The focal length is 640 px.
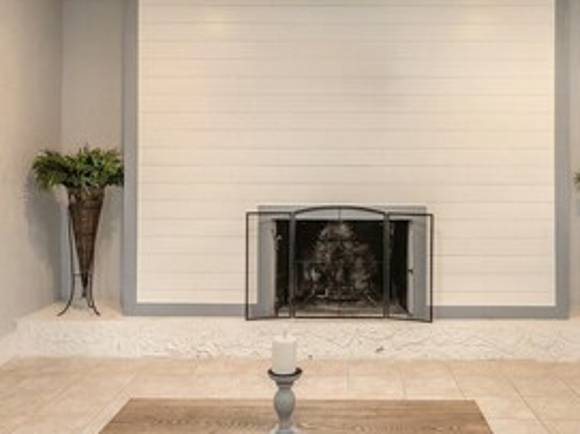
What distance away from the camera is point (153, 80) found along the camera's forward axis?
452cm

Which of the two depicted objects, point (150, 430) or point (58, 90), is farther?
point (58, 90)

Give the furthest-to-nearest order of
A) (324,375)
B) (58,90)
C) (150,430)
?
1. (58,90)
2. (324,375)
3. (150,430)

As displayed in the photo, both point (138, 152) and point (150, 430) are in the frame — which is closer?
point (150, 430)

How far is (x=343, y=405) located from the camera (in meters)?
2.39

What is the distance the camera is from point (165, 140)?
4.55 meters

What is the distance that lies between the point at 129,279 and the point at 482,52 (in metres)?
2.92

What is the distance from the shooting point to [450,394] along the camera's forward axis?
363 centimetres

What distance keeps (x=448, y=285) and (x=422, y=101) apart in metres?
1.30

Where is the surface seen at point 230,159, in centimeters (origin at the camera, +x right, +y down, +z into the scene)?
(-41, -42, 453)

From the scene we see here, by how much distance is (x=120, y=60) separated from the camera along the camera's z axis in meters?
5.06

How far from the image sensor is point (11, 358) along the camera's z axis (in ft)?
14.6

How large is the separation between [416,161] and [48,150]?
2.68 metres

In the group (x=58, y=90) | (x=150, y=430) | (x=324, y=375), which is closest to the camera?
(x=150, y=430)

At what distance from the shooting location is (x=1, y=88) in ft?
13.9

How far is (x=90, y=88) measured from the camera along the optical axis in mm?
5141

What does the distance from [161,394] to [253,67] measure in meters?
2.21

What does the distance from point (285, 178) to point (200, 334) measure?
119 centimetres

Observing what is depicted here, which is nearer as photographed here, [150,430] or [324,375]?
[150,430]

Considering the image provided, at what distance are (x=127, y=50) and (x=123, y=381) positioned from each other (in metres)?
2.20

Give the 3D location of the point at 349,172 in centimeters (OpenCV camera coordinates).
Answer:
(43, -33, 448)

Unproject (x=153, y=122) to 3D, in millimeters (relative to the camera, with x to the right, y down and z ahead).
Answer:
(-945, -672, 4538)

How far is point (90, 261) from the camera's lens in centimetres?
469
